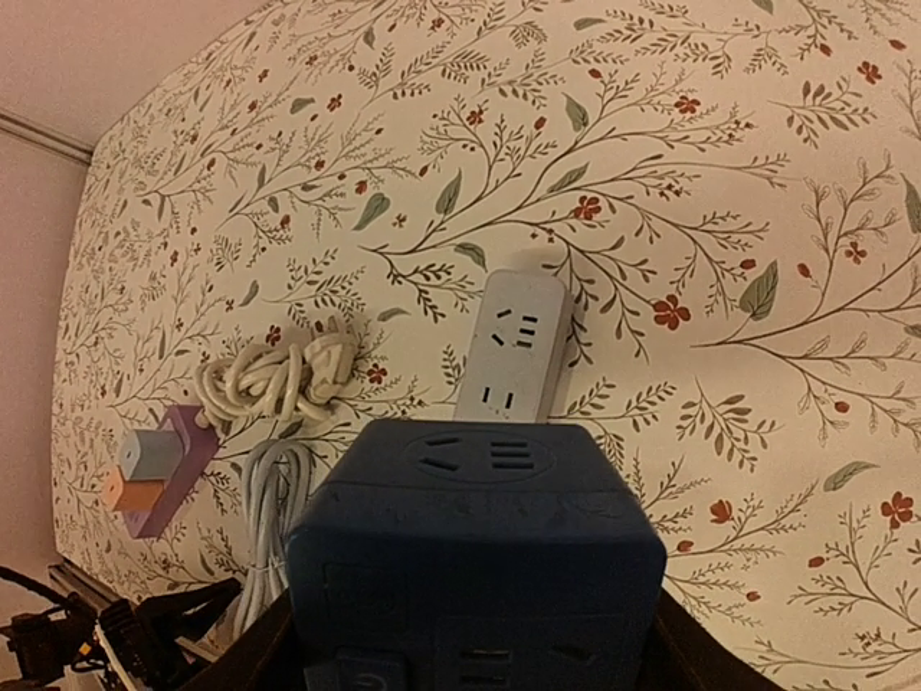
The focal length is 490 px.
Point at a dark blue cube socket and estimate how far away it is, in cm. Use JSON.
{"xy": [484, 533], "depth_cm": 6.8}
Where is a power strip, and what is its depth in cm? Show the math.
Location: (511, 346)
Endpoints: (472, 337), (563, 358)
Size in pixels = √((563 - 472)² + (358 - 337)²) = 93 px
Real size ≈ 4.8 cm
Distance from the camera = focal length · real size / size in pixels = 490 · 4.8 / 93 = 25.3 cm
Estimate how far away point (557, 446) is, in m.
0.104
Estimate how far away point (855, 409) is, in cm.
18.6
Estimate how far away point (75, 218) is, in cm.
67.5
